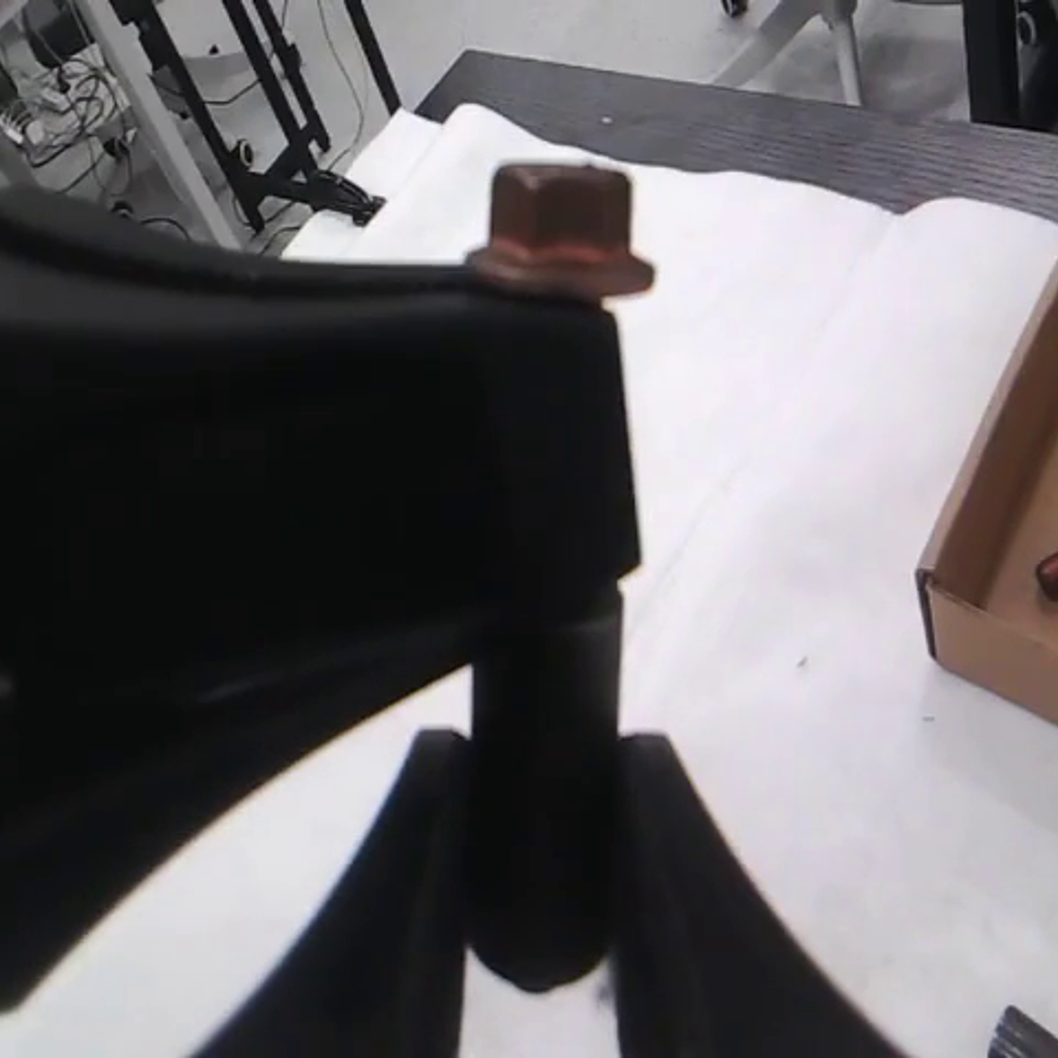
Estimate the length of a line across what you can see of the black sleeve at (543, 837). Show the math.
True size ~ 3.8 cm
Edges: (535, 990), (554, 629)
Size in pixels = sqrt((554 - 535)**2 + (990 - 629)**2) = 361 px
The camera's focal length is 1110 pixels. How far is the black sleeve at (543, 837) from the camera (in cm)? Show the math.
Depth = focal length * true size / size in pixels = 1110 * 3.8 / 361 = 11.7 cm
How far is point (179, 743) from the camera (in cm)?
8.1
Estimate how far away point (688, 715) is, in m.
0.39
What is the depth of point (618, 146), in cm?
63.5
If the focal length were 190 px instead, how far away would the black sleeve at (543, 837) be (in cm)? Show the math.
Depth = focal length * true size / size in pixels = 190 * 3.8 / 361 = 2.0 cm
